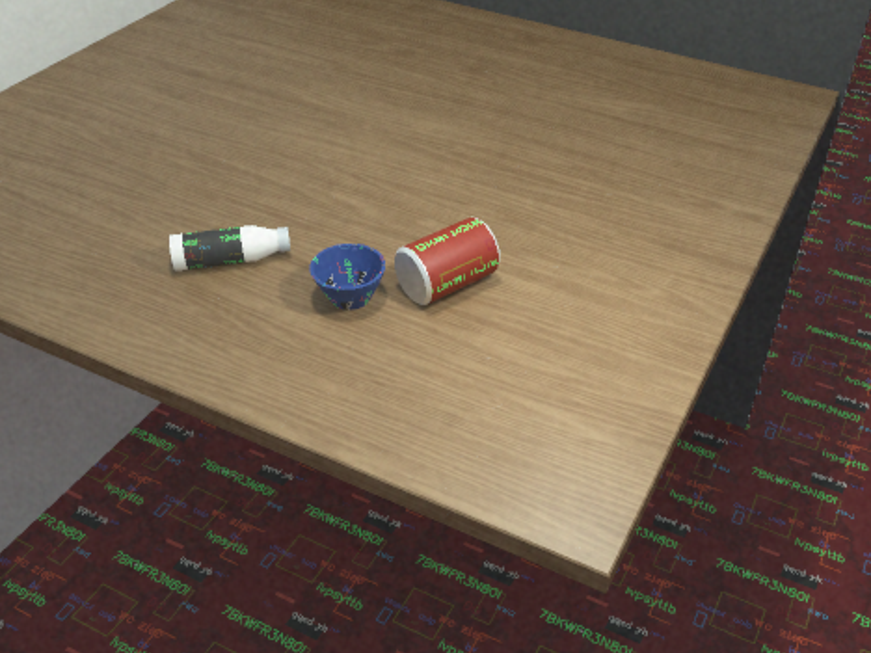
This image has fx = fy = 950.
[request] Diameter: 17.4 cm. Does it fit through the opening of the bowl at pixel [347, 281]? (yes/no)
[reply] No.
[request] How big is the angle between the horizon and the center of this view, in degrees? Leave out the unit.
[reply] 42
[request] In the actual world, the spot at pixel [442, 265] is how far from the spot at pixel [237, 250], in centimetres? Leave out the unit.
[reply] 26.3
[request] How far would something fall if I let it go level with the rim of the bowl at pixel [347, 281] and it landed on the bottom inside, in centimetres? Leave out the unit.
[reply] 4.4
